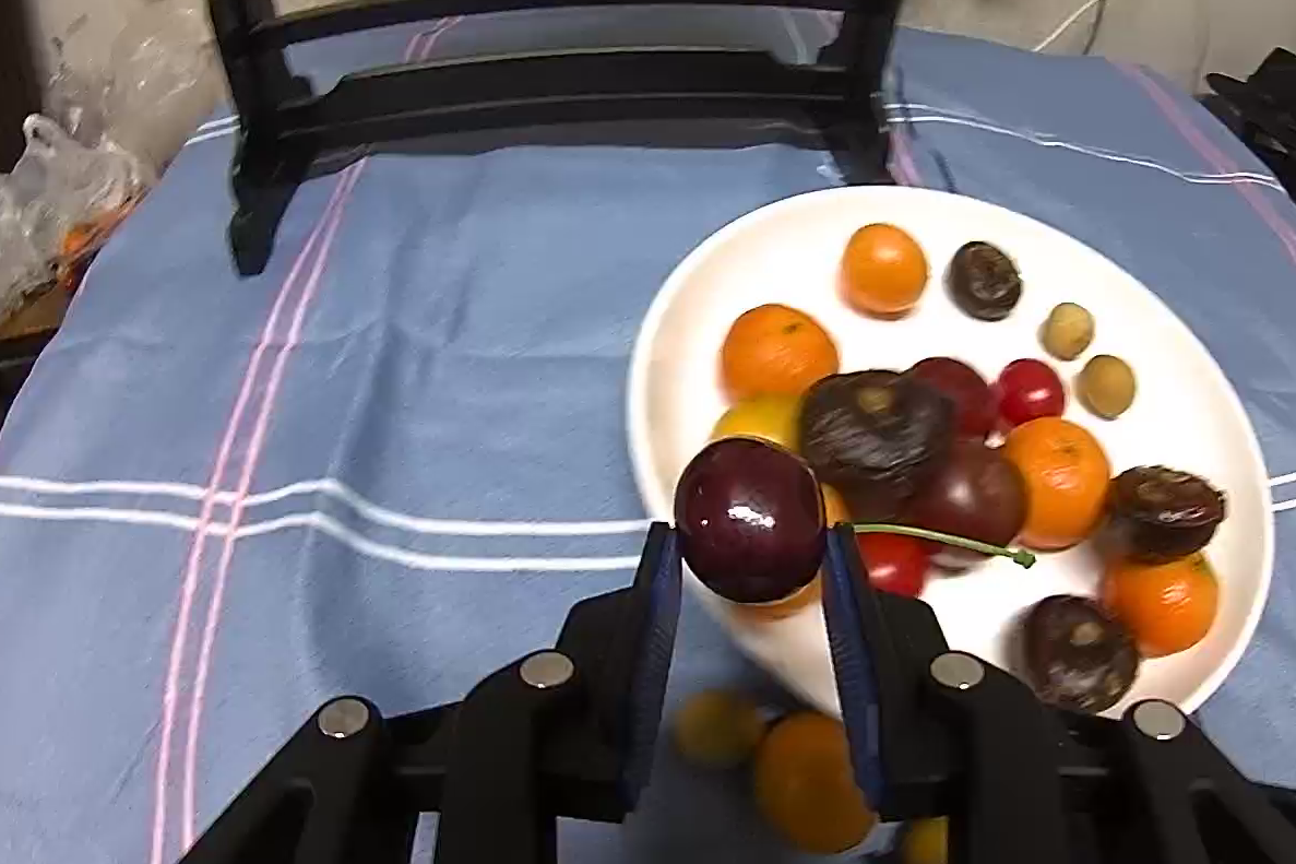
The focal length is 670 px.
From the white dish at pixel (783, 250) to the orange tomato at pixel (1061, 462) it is 144 mm.
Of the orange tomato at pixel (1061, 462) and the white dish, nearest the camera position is the orange tomato.
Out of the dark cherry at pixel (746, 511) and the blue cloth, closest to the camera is the dark cherry.
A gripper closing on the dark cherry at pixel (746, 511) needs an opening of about 25 mm.
